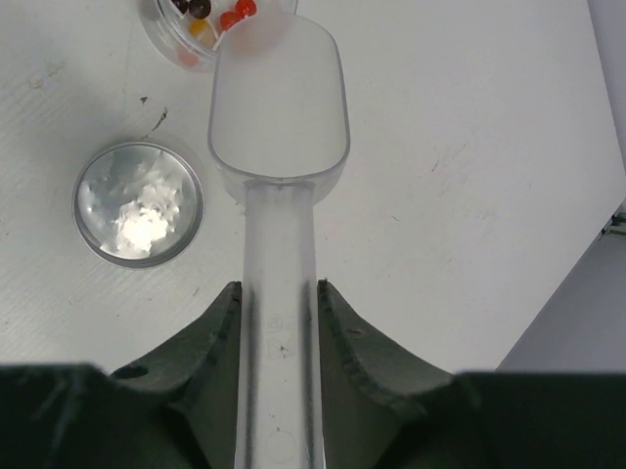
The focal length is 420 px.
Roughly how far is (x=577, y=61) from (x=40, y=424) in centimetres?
61.9

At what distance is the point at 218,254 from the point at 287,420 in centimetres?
22.5

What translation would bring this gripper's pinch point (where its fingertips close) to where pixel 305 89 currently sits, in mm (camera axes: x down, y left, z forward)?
(-77, -8, 21)

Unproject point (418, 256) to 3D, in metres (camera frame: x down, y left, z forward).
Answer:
(0.023, -0.106, 0.437)

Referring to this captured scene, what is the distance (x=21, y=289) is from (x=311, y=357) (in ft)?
0.745

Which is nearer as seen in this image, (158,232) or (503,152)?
(158,232)

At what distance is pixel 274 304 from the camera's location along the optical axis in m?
0.131

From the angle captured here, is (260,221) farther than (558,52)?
No

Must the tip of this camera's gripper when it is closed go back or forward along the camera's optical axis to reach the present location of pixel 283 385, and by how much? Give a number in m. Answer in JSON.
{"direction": "back", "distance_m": 0.034}

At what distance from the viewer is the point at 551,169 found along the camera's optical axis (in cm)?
52.7

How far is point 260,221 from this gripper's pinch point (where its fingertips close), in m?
0.025

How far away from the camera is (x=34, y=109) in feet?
0.788

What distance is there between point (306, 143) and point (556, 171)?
479mm

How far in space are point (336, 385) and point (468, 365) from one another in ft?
1.626

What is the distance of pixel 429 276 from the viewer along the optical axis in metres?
0.453

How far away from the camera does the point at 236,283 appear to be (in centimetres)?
13.7

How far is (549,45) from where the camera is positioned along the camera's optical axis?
18.81 inches

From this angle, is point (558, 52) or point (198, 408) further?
point (558, 52)

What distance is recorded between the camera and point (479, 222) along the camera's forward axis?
0.477 meters

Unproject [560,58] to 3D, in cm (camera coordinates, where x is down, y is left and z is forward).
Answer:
(-19.8, -27.8, 49.3)

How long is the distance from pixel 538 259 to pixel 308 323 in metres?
0.511

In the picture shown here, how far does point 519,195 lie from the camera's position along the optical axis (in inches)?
19.88

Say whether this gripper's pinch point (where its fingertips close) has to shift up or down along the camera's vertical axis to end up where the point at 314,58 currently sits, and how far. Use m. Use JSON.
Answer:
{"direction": "up", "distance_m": 0.094}

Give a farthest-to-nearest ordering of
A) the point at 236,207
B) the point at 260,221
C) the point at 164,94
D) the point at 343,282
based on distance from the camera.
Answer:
the point at 343,282 → the point at 236,207 → the point at 164,94 → the point at 260,221

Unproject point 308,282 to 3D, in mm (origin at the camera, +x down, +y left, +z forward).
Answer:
(16, 2, 141)

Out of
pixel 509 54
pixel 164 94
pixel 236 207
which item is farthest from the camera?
pixel 509 54

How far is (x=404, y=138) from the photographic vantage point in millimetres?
396
